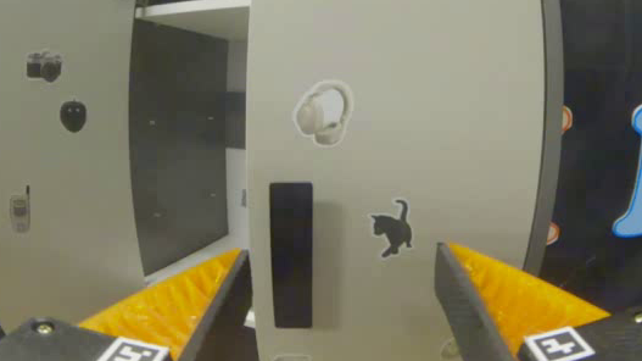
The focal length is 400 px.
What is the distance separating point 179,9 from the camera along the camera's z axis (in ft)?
1.44

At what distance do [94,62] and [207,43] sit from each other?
0.28m

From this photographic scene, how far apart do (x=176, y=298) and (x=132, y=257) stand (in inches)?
18.46

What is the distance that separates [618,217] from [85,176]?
0.88 m

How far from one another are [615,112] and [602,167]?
0.377ft

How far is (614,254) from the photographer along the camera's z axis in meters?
0.63

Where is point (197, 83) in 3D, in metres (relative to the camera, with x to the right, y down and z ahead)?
(-0.216, -0.183, 0.639)

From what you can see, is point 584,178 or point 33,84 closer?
point 33,84

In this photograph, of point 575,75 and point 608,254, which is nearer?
point 575,75

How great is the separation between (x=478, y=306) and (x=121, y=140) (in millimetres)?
487

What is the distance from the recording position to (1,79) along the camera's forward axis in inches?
11.41

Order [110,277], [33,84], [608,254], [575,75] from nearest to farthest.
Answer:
1. [33,84]
2. [110,277]
3. [575,75]
4. [608,254]

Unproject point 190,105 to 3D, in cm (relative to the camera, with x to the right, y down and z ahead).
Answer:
(-22.3, -13.7, 63.2)

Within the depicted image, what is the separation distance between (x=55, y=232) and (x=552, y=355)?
478 mm

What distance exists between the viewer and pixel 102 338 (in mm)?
85

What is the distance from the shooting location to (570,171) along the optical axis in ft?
1.99

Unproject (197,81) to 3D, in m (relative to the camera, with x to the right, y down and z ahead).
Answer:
(-0.216, -0.187, 0.637)

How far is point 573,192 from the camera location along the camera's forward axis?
618mm

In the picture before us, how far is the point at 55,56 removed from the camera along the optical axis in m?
0.35

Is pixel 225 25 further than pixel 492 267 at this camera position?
Yes

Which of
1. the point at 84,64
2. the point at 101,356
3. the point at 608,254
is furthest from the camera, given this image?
the point at 608,254

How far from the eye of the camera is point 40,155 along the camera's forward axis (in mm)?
358

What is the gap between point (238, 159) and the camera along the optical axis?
766 mm
